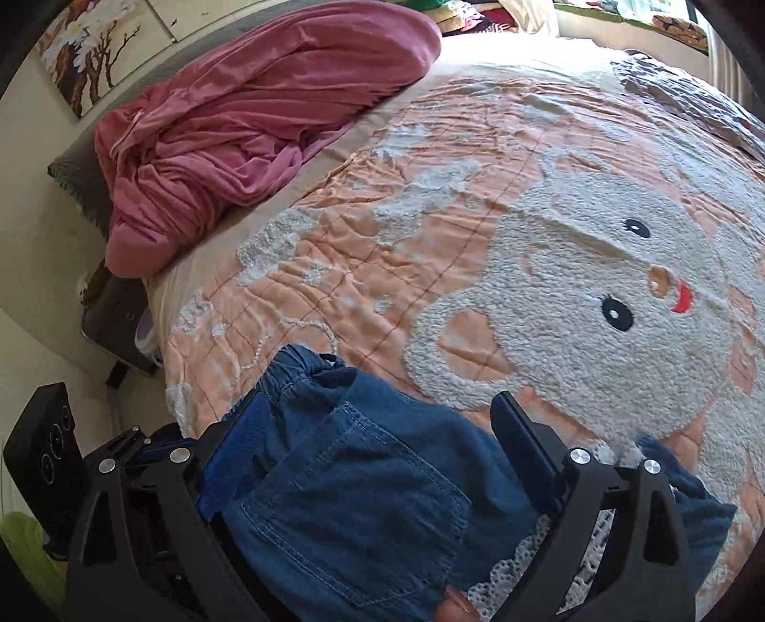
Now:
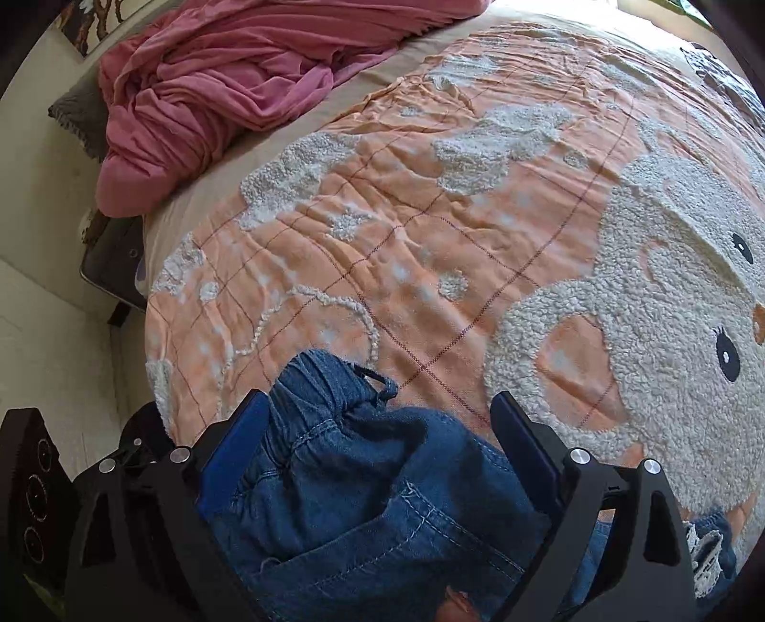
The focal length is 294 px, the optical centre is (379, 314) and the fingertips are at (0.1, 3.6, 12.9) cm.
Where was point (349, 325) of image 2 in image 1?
[318, 338]
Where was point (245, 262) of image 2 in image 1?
[245, 308]
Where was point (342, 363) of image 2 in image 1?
[312, 352]
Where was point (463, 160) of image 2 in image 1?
[391, 220]
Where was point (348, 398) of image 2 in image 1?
[314, 365]
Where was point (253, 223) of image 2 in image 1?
[248, 280]
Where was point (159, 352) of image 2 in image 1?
[178, 378]
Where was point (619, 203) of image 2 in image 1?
[506, 226]
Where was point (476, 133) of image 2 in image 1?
[404, 197]
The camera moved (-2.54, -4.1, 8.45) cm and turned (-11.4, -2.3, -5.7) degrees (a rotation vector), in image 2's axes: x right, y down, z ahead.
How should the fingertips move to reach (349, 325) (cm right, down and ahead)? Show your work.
In image 1: (318, 338)
Lens distortion: small
Corrected for the turn = (318, 338) rotated by (11.4, 2.3, 5.7) degrees = (331, 274)
Shift in y = 274 - 325 = -51 px
Pixels from centre = 274 - 314 = -40 px
Depth = (focal length * move down - pixels from centre * move ahead) / shift = (294 * (-4.1) - (-40) * 8.45) / (-51) = (-1205.4 - (-338)) / (-51) = -867.4 / (-51) = 17.0 cm
Right of the camera = (x - centre x) * depth / focal length = (349 - 379) * 17.0 / 294 = -1.7 cm
Down from the camera = (y - centre y) * depth / focal length = (325 - 314) * 17.0 / 294 = 0.6 cm
From the fingertips = (right, down, depth) - fingertips = (-1.7, 0.6, 17.0) - (0.1, 3.6, 12.9) = (-1.8, -3.0, 4.1) cm
Between the fingers? no
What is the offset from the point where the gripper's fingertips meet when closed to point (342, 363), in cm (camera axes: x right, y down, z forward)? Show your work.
In image 1: (312, 352)
Lens distortion: small
Corrected for the turn = (312, 352) rotated by (11.4, 2.3, 5.7) degrees = (324, 287)
Shift in y = 287 - 363 = -76 px
Pixels from centre = 287 - 314 = -27 px
Depth = (focal length * move down - pixels from centre * move ahead) / shift = (294 * (-4.1) - (-27) * 8.45) / (-76) = (-1205.4 - (-228.15)) / (-76) = -977.25 / (-76) = 12.9 cm
Right of the camera = (x - centre x) * depth / focal length = (342 - 379) * 12.9 / 294 = -1.6 cm
Down from the camera = (y - centre y) * depth / focal length = (363 - 314) * 12.9 / 294 = 2.1 cm
From the fingertips = (right, down, depth) - fingertips = (-1.6, 2.1, 12.9) - (0.1, 3.6, 12.9) = (-1.7, -1.5, 0.0) cm
Between the fingers? maybe
